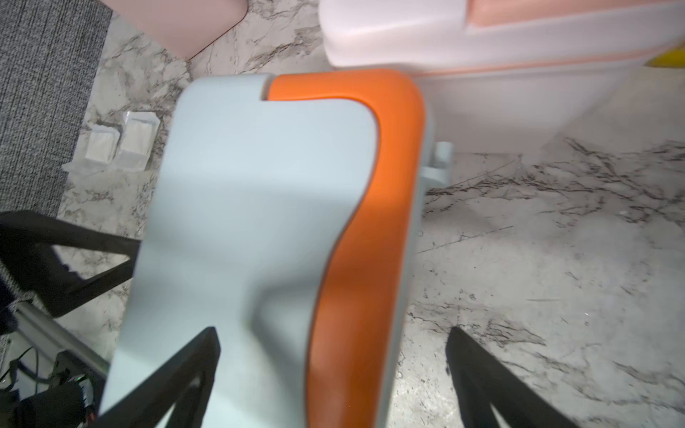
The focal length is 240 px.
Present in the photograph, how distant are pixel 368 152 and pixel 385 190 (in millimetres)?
17

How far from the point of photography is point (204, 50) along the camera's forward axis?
405 mm

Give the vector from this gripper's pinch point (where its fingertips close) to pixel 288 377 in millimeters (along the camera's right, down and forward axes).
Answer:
(-19, 14, 3)

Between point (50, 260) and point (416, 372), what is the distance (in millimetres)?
275

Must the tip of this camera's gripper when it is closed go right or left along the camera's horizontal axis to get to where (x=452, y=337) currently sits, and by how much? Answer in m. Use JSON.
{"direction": "right", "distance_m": 0.048}

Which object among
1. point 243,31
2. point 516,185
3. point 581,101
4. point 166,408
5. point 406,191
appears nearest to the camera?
point 166,408

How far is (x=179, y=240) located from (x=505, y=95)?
183 mm

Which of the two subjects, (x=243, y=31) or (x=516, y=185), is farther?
(x=243, y=31)

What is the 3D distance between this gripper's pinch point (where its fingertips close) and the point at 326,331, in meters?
0.006

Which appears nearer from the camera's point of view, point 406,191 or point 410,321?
point 406,191

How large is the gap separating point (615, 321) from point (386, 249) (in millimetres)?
215

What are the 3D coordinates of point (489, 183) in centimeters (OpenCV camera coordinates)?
(14.3, -2.1, 22.0)

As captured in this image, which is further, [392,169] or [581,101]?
[581,101]

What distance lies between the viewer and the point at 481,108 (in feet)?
0.454

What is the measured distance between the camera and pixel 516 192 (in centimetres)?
21.1

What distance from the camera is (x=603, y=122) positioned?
0.196 meters

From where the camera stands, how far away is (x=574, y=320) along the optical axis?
0.605 feet

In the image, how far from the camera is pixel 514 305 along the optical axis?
0.653ft

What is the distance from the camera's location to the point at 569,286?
0.188 meters

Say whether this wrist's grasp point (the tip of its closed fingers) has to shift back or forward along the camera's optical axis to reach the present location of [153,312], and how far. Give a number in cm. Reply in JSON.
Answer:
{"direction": "forward", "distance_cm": 3.3}

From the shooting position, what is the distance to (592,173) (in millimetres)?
194

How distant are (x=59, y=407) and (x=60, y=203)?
1.333 ft

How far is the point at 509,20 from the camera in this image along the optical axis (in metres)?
0.092

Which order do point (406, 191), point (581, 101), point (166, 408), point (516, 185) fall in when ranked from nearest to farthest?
point (166, 408)
point (406, 191)
point (581, 101)
point (516, 185)

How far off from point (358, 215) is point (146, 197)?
1.452 ft

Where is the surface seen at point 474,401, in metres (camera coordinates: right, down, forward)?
(0.049, 0.063, 0.083)

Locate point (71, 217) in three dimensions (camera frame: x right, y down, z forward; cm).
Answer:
(-52.5, 1.8, 47.8)
